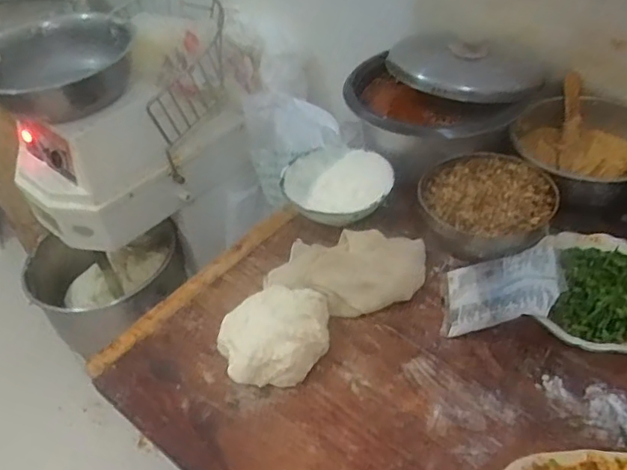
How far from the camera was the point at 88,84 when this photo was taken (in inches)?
44.54

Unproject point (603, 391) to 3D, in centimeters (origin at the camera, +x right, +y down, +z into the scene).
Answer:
(31.8, 17.1, 63.5)

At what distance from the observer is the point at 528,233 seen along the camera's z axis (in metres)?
0.723

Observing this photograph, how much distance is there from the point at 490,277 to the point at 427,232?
0.106 meters

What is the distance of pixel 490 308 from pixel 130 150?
32.27 inches

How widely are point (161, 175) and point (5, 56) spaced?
0.381m

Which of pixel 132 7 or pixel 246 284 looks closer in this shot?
pixel 246 284

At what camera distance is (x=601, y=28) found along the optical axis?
34.21 inches

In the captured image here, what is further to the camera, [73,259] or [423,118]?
[73,259]

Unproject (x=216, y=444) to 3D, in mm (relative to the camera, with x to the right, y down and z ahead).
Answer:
(-108, 234, 645)

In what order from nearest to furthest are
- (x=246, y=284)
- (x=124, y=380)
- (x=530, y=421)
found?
(x=530, y=421) < (x=124, y=380) < (x=246, y=284)

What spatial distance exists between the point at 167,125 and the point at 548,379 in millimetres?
879

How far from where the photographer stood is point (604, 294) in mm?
671

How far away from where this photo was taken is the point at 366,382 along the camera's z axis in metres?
0.685

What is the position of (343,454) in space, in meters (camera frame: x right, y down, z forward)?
(0.032, 0.238, 0.626)

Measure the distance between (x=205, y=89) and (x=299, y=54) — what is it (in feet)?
0.855

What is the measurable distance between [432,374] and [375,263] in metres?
0.162

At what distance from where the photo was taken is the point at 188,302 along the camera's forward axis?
80.6 centimetres

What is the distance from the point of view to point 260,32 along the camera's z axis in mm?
1326

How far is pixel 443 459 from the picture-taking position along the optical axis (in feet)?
1.994

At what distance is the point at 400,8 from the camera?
112.8 centimetres

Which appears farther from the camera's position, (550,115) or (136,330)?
(550,115)

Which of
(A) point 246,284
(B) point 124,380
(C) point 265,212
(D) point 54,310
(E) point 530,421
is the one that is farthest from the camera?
(C) point 265,212
